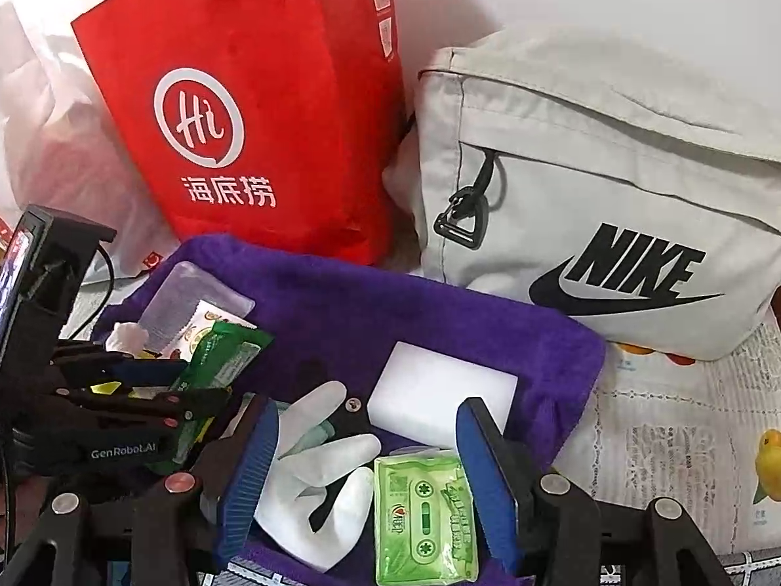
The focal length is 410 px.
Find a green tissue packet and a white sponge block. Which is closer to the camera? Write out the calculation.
Green tissue packet: at (422, 497), depth ≈ 19.0 cm
White sponge block: at (422, 387), depth ≈ 23.2 cm
Depths: 19.0 < 23.2
Answer: green tissue packet
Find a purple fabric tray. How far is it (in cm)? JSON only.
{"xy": [331, 313], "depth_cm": 31.1}
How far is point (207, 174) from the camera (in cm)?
29.1
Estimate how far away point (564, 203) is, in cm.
21.4
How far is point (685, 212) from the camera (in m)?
0.188
